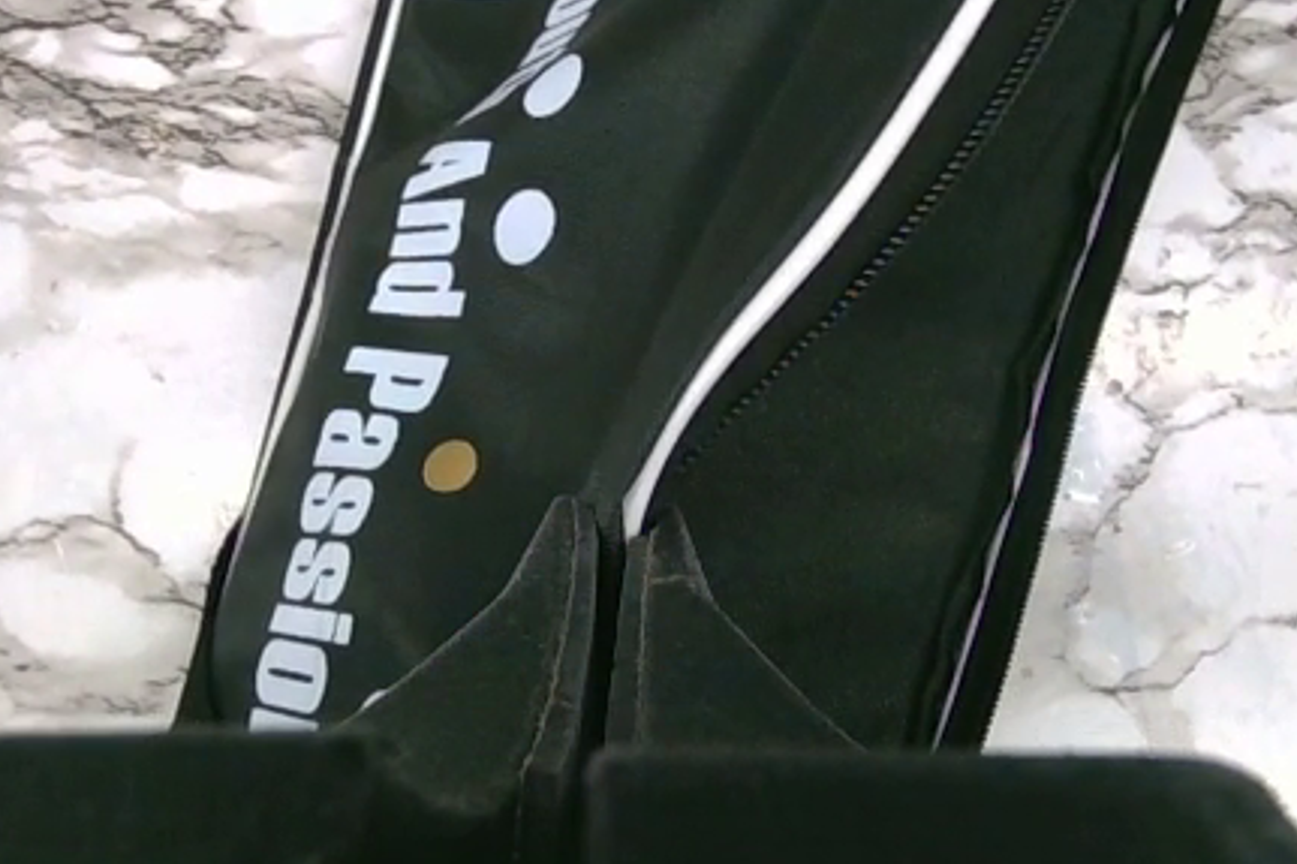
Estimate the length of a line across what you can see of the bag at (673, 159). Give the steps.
Actual span ≈ 17.6 cm
Endpoints: (361, 76), (1114, 276)
Span in pixels = √((1114 - 361)² + (276 - 76)²) = 779 px
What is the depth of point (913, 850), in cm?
3.2
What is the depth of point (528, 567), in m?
0.120
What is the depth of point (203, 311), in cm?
26.3
